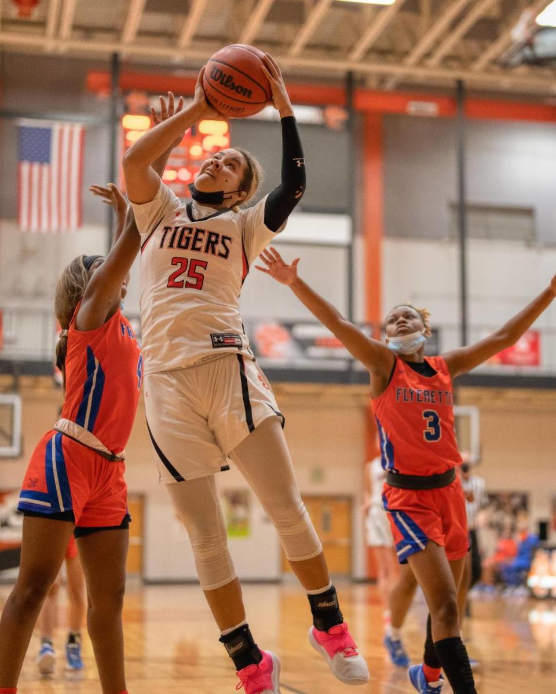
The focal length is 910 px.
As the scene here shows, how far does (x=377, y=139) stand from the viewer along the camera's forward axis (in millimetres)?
19625

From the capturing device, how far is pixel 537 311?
4711 mm

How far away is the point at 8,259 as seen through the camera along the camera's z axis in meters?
17.7

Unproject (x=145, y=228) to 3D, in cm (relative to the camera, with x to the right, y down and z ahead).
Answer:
(-52, -46, 354)

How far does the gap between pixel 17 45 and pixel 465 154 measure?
956cm

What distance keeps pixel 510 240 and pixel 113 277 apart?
17470 mm

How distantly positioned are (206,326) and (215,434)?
40cm

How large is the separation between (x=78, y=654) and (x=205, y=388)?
3.34 m

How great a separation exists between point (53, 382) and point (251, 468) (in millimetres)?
13763

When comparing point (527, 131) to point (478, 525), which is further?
point (527, 131)

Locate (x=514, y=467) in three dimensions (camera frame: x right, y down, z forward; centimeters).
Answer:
(504, 257, 1953)

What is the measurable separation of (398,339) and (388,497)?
80 centimetres

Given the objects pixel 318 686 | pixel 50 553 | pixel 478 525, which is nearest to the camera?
pixel 50 553

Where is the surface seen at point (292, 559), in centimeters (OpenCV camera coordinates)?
(6, 80, 342)

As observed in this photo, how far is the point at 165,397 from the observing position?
334cm

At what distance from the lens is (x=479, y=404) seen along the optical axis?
19594 millimetres

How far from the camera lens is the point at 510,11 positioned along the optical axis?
55.8 feet

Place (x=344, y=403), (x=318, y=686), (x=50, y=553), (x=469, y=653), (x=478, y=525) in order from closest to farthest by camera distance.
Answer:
(x=50, y=553) < (x=318, y=686) < (x=469, y=653) < (x=478, y=525) < (x=344, y=403)

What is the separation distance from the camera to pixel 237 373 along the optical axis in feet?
11.0

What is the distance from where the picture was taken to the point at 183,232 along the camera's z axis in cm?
344

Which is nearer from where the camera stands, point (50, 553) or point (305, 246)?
point (50, 553)

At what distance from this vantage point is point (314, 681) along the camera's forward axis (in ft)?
18.0

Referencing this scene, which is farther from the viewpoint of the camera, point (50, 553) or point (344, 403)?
point (344, 403)
